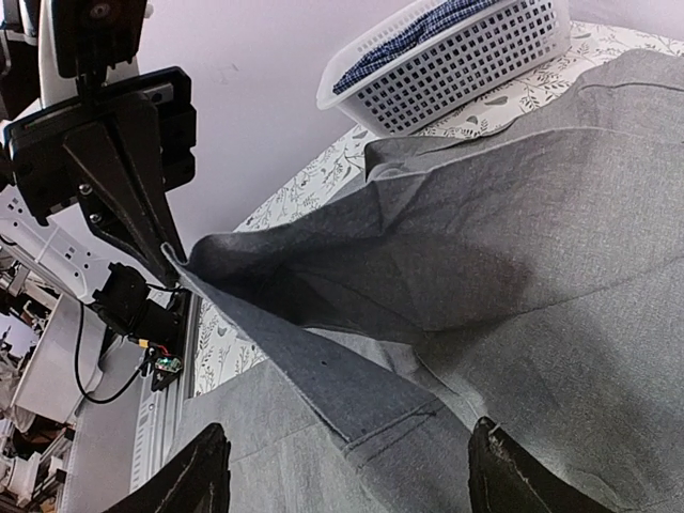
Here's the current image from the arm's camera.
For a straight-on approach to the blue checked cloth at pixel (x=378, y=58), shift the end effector 3.7 centimeters to the right and 12.8 centimeters up.
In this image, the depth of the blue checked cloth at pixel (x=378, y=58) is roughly 34.8 centimeters.
